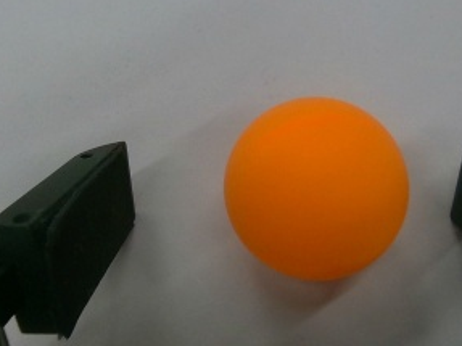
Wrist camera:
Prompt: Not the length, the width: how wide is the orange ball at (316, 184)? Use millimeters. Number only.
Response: 38

